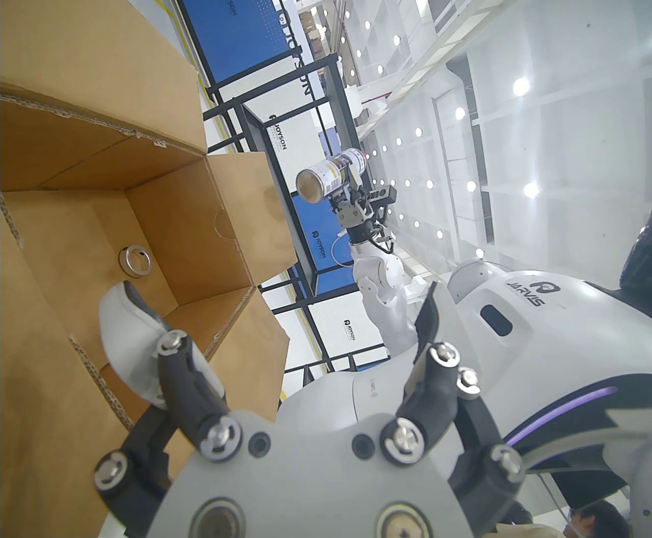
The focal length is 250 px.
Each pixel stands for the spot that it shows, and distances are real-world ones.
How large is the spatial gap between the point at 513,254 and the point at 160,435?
20.767 feet

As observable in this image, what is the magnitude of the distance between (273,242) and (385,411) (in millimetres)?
358

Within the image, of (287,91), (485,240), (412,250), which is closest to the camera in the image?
(287,91)

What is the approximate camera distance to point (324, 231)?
3190 mm

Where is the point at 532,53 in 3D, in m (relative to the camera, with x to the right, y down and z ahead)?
(3.505, -3.491, 3.418)

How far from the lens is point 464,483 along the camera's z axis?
0.202 feet

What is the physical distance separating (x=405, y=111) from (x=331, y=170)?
677.1 cm

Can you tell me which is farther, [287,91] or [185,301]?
[287,91]

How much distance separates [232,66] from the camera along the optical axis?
2.528m

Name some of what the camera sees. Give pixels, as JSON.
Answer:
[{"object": "ring", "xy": [136, 259]}]

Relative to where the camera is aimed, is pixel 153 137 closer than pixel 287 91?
Yes

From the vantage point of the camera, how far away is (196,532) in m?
0.045

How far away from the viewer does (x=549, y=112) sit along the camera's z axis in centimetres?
362.3

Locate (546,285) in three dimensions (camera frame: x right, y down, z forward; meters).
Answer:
(0.335, 0.017, 0.330)

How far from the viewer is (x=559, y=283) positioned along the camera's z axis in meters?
0.323

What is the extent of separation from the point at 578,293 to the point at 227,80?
3.361m

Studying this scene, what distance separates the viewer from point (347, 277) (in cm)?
336.6

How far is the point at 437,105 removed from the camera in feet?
16.339
